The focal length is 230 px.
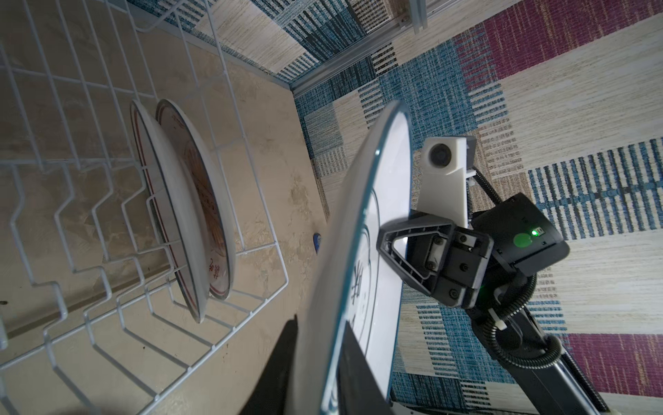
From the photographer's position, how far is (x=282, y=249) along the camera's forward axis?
513 millimetres

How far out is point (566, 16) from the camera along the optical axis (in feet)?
1.54

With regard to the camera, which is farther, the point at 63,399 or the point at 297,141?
the point at 297,141

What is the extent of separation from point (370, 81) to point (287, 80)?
255mm

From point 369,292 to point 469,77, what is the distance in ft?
1.98

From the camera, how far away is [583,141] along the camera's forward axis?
1.573 feet

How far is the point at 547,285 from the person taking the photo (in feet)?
1.76

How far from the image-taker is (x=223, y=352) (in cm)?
34.5

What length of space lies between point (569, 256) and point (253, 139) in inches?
29.06

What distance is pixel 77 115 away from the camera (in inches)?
10.22

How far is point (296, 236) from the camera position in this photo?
1.865 ft

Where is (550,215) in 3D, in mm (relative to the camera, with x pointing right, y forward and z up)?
(520, 517, -31)

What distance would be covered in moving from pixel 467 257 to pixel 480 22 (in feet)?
1.94

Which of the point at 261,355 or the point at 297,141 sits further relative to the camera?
the point at 297,141

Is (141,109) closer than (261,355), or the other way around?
(141,109)

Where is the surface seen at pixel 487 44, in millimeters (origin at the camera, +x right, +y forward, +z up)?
(390, 531, 336)

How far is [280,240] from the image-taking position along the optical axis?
0.52 metres
